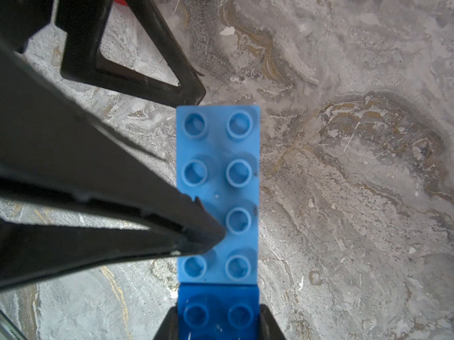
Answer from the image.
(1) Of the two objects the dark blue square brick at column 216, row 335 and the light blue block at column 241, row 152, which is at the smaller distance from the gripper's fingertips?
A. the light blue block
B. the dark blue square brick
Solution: B
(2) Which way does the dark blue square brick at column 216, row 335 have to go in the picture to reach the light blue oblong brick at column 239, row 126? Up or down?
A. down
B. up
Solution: B
